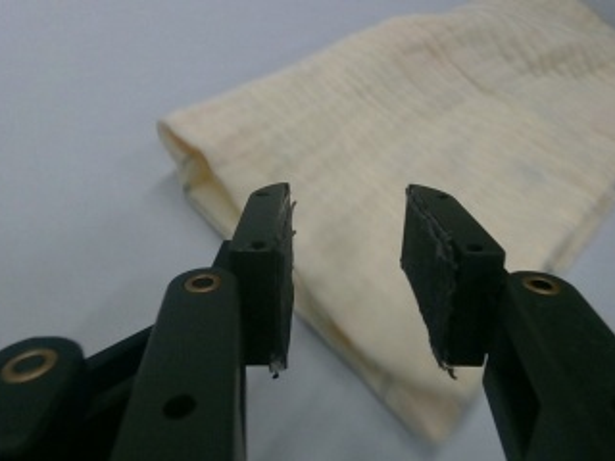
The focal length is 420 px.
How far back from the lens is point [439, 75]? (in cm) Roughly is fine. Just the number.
23

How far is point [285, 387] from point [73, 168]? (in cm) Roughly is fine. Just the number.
12

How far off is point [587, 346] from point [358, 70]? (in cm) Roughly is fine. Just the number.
19

